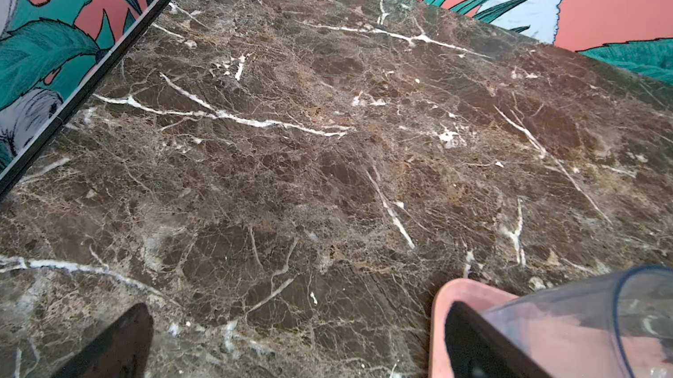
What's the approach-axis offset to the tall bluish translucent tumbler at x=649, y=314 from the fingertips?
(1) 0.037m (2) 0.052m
(2)

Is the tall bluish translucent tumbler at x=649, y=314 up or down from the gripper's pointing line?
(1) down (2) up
(1)

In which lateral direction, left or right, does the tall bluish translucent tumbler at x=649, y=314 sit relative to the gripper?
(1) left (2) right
(2)

